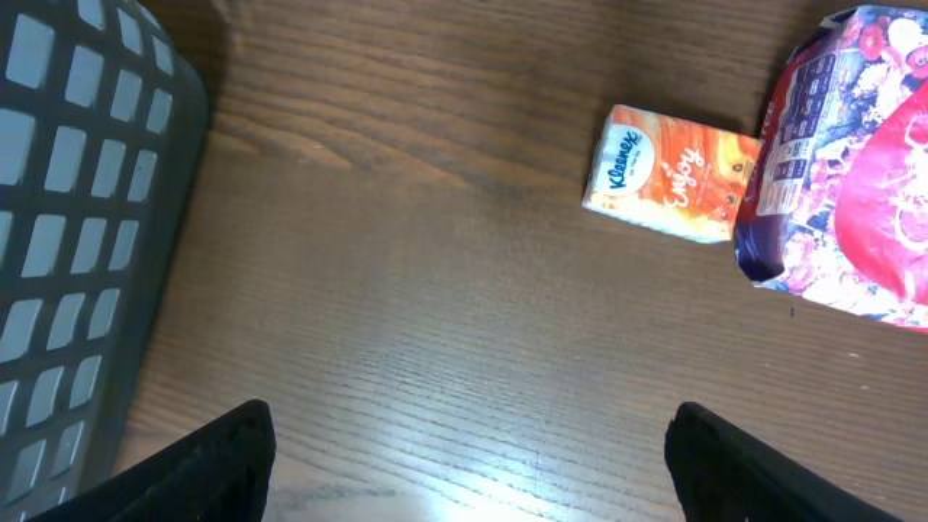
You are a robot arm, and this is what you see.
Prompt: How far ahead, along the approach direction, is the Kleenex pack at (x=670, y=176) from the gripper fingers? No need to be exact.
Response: 15 cm

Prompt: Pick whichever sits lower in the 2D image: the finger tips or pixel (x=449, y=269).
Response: the finger tips

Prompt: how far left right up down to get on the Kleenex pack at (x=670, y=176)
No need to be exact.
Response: right: 10 cm, up: 1 cm

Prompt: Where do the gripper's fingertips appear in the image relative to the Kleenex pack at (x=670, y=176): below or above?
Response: below

